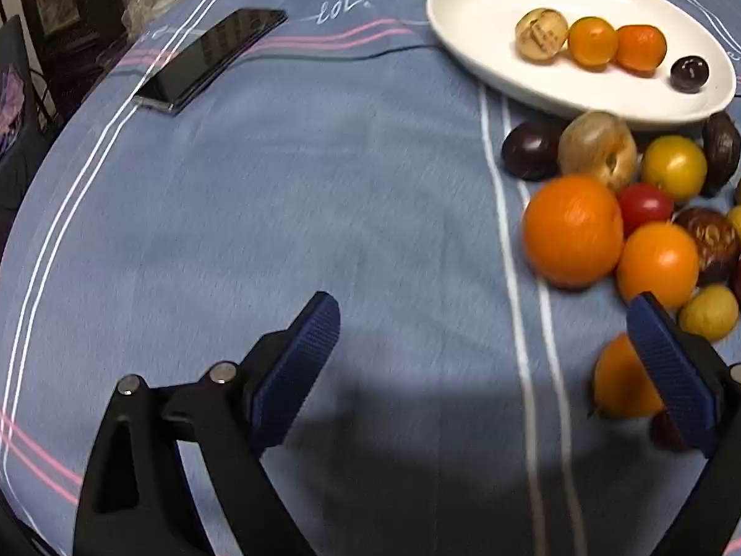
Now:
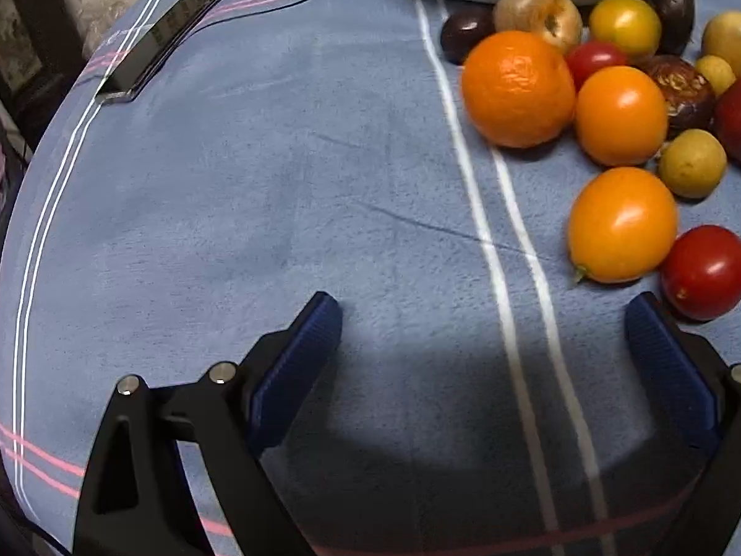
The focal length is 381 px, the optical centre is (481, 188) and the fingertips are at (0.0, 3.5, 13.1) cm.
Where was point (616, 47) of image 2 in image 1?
[665, 193]
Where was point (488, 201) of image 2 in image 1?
[529, 329]
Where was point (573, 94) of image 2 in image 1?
[621, 242]
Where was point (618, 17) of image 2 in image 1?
[671, 160]
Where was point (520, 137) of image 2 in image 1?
[568, 276]
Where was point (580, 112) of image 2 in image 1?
[624, 261]
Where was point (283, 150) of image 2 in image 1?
[335, 234]
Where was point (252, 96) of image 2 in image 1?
[303, 160]
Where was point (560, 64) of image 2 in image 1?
[616, 216]
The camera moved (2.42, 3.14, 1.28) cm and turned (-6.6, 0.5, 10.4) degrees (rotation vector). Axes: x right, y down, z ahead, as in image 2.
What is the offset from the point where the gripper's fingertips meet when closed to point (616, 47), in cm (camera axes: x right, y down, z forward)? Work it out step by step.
Same point in image 1: (665, 193)
Lens distortion: too large to triangulate
Depth ≈ 16.0 cm
Right of the camera ≈ 6.3 cm
Down from the camera ≈ -6.5 cm
Offset = (right, down, depth) - fingertips = (6.3, -6.5, 16.0) - (0.0, 3.5, 13.1) = (6.3, -10.0, 2.9) cm
Would the fingertips close on that exact spot? no
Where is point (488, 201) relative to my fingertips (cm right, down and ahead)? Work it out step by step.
Same point in image 1: (529, 329)
Lens distortion: too large to triangulate
Depth ≈ 14.1 cm
Right of the camera = (x - centre x) × depth / focal length = (488 - 481) × 14.1 / 381 = 0.3 cm
Down from the camera = (y - centre y) × depth / focal length = (201 - 188) × 14.1 / 381 = 0.5 cm
Offset = (right, down, depth) - fingertips = (0.3, 0.5, 14.1) - (0.0, 3.5, 13.1) = (0.3, -3.0, 1.0) cm
Would the fingertips close on that exact spot? no
